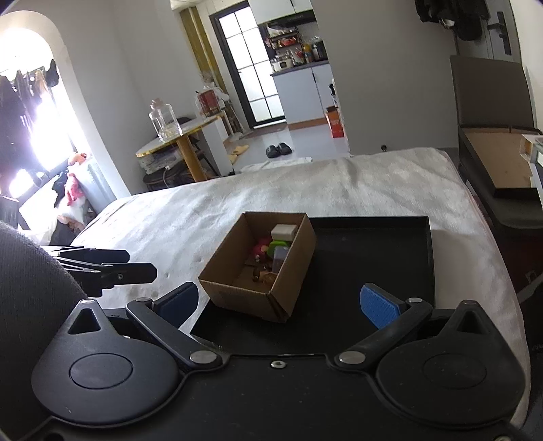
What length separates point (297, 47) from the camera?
8.492ft

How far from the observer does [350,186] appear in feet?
2.39

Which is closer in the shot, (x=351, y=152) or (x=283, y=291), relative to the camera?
(x=283, y=291)

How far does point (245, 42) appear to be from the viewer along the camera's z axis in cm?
281.4

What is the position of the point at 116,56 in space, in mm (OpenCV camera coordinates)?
(-1367, -1385, 1446)

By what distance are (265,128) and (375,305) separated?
3609 mm

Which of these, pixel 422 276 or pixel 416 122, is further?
pixel 416 122

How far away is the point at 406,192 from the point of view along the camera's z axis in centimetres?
61.1

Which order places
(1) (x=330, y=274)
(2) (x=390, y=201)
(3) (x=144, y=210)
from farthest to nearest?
(3) (x=144, y=210) → (2) (x=390, y=201) → (1) (x=330, y=274)

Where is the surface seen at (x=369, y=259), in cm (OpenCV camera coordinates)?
(17.9, 7.6, 47.5)

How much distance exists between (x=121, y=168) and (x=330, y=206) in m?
1.72

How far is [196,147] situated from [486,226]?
2.00m

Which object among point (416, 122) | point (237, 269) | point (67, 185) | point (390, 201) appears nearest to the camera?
point (237, 269)

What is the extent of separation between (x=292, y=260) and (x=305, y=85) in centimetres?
274.6

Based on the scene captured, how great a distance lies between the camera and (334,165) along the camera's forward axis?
862mm

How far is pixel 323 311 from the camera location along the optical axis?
0.42m

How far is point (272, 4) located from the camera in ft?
6.90

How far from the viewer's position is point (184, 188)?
1150mm

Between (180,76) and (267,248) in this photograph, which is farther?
(180,76)

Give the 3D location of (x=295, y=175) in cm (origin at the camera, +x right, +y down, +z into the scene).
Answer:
(6.1, -16.5, 89.9)

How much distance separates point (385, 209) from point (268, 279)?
0.34 metres

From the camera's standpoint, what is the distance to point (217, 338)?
42.5 cm

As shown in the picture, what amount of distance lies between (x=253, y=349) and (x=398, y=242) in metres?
0.35
